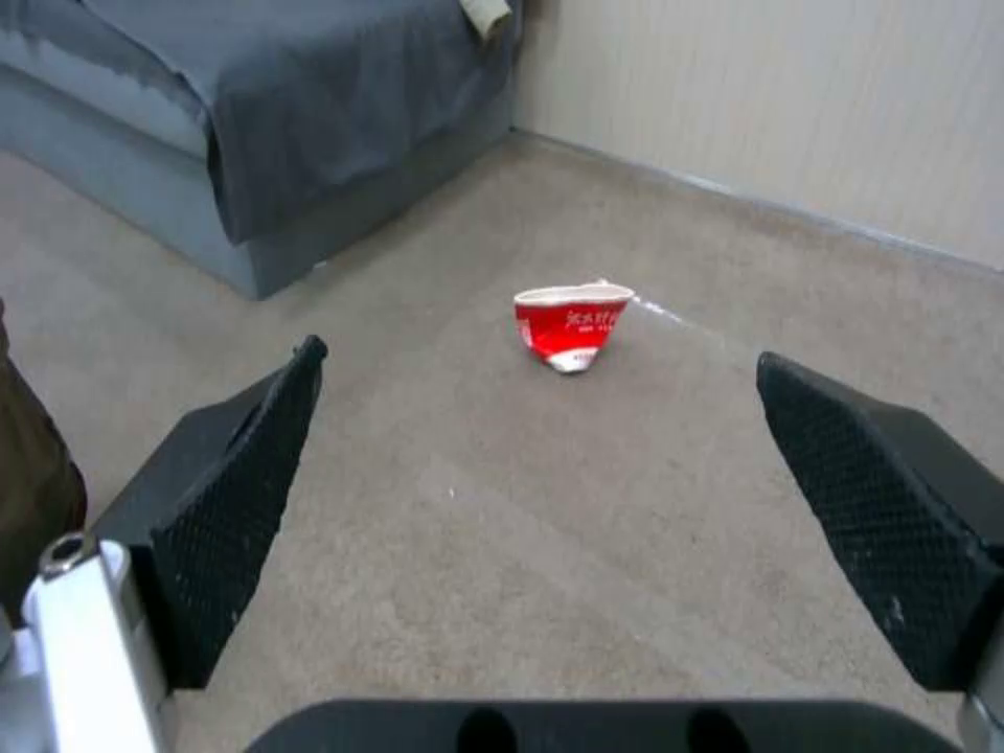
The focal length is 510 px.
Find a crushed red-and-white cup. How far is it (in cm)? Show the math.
Location: (570, 324)
Edge pixels: (520, 335), (617, 322)
Span in pixels = √((617 − 520)² + (335 − 322)²) = 98 px
Physical span ≈ 13.3 cm
Distance = focal length × physical span / span in pixels = 510 × 13.3 / 98 = 69.2 cm
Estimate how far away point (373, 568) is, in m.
0.50
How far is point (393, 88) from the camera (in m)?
0.81
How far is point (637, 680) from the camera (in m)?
0.44
